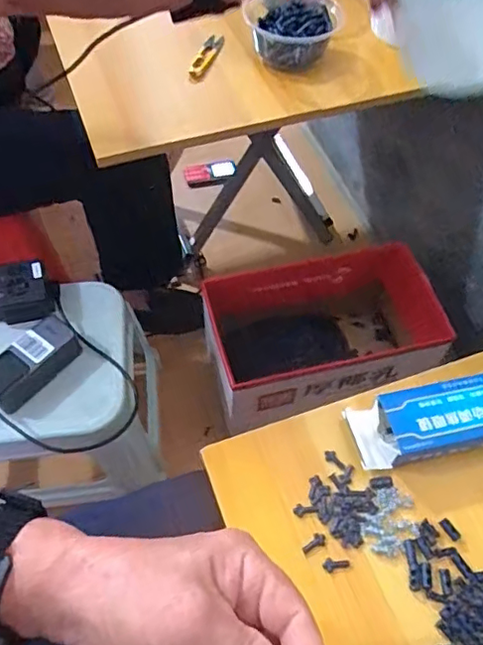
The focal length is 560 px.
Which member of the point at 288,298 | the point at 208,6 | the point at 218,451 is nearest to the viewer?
the point at 218,451

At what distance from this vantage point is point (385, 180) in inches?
53.50

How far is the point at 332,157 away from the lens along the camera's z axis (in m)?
1.341

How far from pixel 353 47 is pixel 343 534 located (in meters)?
0.698

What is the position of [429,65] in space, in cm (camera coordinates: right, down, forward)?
(18.5, -25.2, 54.6)

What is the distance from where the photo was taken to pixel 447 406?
18.37 inches

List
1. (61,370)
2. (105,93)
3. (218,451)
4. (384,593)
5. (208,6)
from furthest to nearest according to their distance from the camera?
(61,370) → (105,93) → (208,6) → (218,451) → (384,593)

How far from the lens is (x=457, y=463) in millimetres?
467

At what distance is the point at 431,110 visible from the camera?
3.972 feet

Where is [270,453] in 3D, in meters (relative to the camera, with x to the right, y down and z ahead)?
(0.025, 0.112, 0.475)

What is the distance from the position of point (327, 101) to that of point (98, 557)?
0.663 meters

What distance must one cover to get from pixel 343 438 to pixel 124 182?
0.641 metres

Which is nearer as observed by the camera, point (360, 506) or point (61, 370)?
point (360, 506)

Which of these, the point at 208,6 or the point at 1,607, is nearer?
the point at 1,607

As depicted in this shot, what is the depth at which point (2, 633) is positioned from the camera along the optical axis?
271 mm

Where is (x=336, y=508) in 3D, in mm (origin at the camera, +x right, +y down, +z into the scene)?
(77, 151, 451)

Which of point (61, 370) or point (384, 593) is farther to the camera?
point (61, 370)

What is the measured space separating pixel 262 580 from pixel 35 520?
0.118 m

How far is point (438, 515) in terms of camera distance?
0.444 m

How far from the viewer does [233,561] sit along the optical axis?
269mm

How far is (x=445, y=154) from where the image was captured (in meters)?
1.273

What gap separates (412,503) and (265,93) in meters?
0.578

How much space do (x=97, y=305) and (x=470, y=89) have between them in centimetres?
57.8
